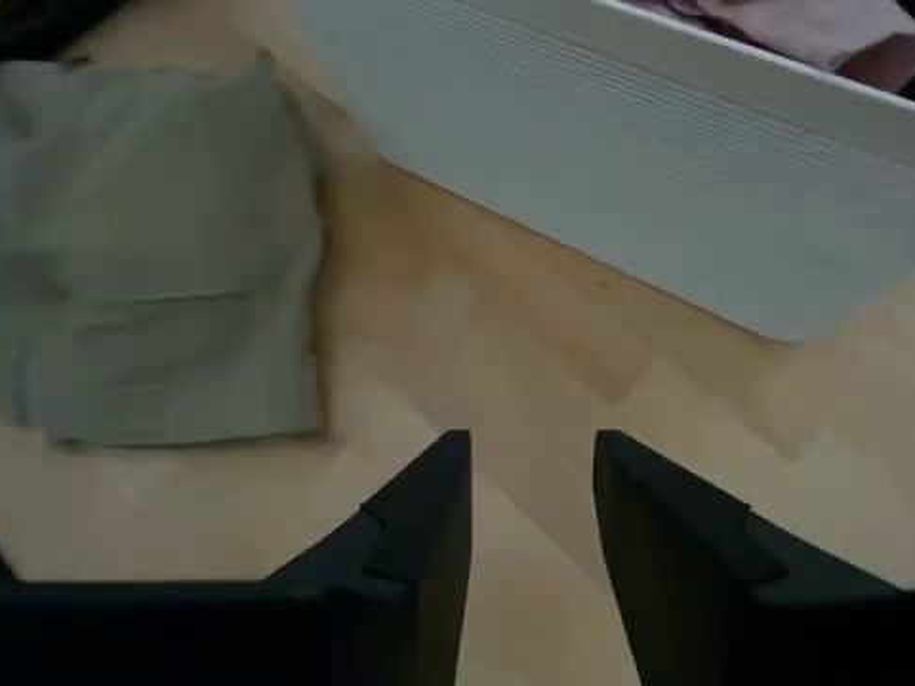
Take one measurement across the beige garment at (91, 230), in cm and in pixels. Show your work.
Actual span ≈ 26.0 cm
Opposite edges: (91, 67), (91, 444)
Span in pixels = 444 - 67 = 377 px
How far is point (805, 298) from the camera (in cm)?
32.1
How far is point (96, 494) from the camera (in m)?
0.399
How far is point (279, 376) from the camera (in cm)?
37.9
